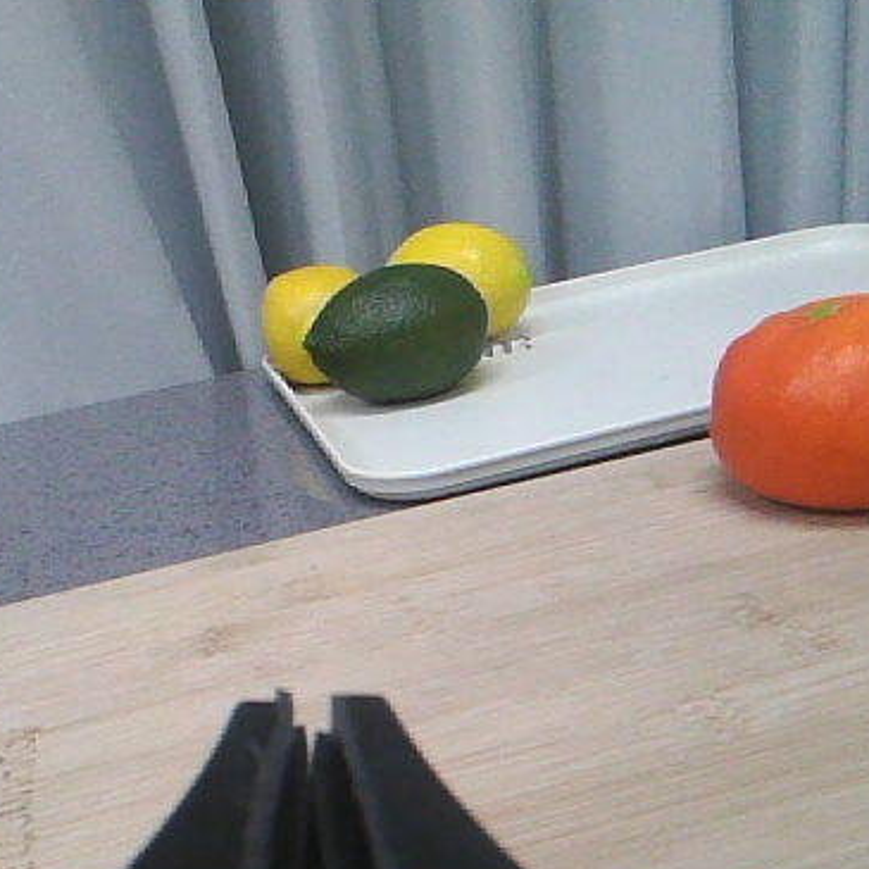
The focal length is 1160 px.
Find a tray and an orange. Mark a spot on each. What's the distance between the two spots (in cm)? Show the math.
Tray: pixel (605, 365), depth: about 56.0 cm
Orange: pixel (848, 401), depth: about 31.0 cm
Offset in the image plane: about 3.9 cm
Depth offset = 56.0 - 31.0 = 25.0 cm
Straight-line distance = sqrt(offset in the image plane^2 + depth offset^2) = sqrt(3.9^2 + 25.0^2) = 25.3 cm
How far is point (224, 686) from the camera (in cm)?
30.3
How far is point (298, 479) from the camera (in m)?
0.493
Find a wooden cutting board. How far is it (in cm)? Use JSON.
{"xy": [727, 710], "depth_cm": 25.4}
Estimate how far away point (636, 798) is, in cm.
23.1
